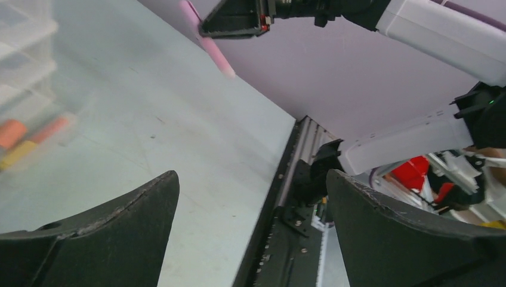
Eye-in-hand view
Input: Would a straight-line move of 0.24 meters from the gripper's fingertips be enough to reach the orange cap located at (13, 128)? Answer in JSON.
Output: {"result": false}
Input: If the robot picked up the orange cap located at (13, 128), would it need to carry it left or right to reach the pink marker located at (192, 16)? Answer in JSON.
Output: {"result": "right"}
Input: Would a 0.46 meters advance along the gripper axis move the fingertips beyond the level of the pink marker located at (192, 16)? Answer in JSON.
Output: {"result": true}
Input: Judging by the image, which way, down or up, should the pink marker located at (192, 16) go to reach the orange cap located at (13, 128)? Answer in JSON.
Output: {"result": "down"}
